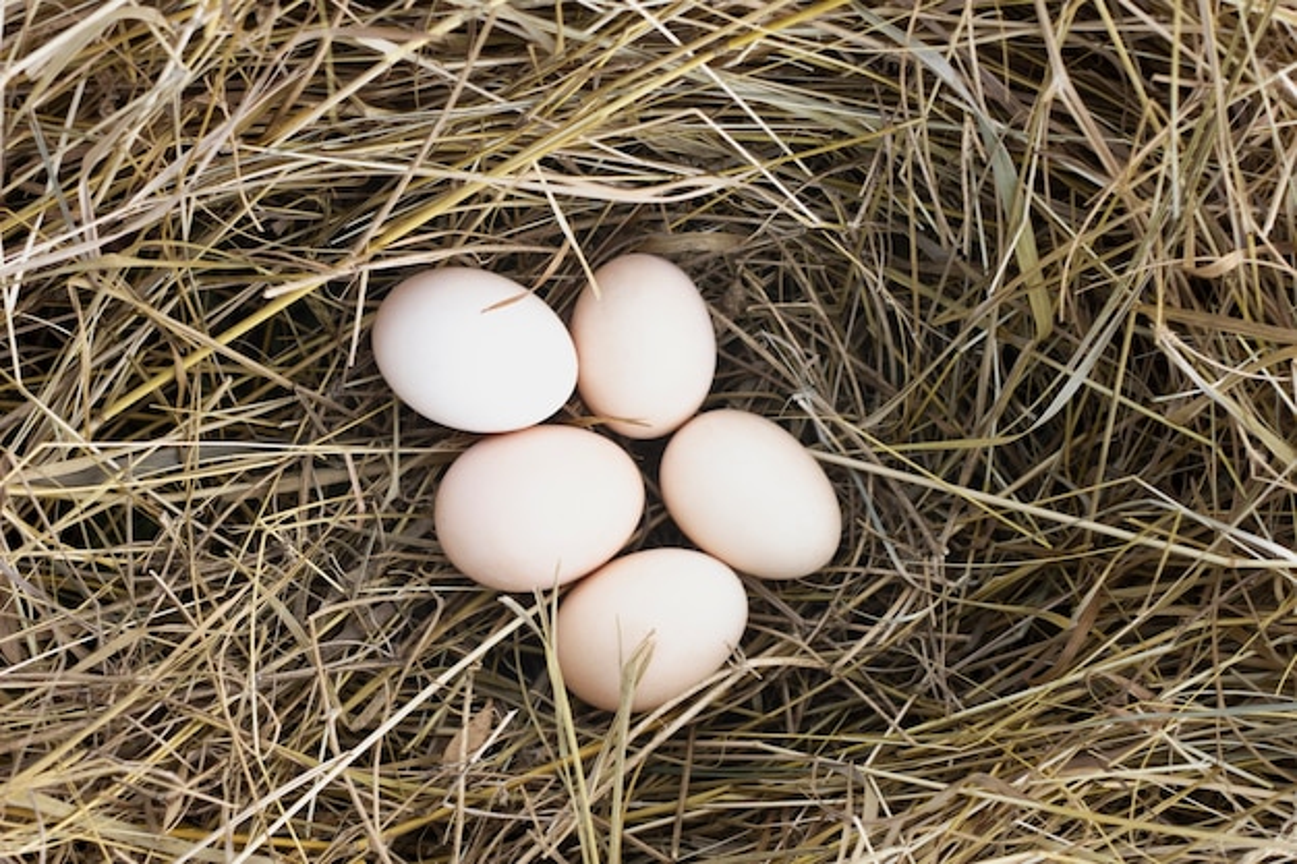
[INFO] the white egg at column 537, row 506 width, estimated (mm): 41
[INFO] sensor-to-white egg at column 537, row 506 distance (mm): 542
